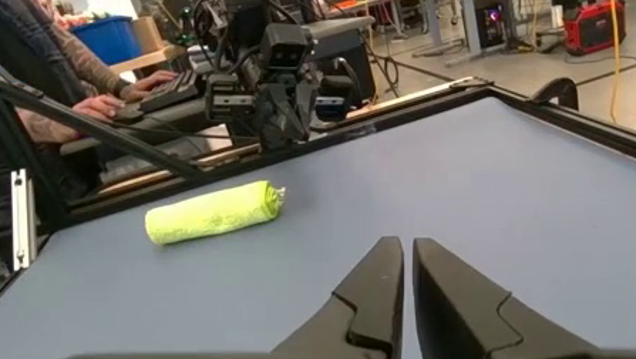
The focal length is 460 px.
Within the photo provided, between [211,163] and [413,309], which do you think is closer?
[413,309]

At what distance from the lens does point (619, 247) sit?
319 millimetres

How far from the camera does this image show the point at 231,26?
0.576 metres

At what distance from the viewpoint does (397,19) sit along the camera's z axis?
4.533 metres

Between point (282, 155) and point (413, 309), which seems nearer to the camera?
point (413, 309)

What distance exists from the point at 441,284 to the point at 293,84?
503mm

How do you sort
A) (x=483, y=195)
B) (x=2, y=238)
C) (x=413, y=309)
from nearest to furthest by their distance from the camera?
(x=413, y=309)
(x=483, y=195)
(x=2, y=238)

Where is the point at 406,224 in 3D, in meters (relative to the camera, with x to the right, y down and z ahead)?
(0.088, 0.044, 0.450)

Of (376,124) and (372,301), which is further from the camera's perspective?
(376,124)

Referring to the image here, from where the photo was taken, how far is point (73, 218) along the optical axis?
76.4 centimetres

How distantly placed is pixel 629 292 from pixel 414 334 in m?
0.141

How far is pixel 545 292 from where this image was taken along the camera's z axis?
30.2 centimetres

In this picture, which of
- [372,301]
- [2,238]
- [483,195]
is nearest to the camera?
[372,301]

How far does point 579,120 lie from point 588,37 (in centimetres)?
339.2

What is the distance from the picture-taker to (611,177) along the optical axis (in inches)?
16.17

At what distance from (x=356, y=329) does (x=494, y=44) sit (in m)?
4.425

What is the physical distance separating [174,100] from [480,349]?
994 millimetres

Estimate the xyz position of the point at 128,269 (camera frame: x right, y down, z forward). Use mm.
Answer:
(-216, 104, 547)

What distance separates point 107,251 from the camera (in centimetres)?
62.1

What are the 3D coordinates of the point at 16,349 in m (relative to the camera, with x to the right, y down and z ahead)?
(-0.279, 0.158, 0.450)

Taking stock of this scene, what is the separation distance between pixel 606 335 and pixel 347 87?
42.7 cm

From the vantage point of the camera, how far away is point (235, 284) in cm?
44.1

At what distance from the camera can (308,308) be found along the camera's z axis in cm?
36.9
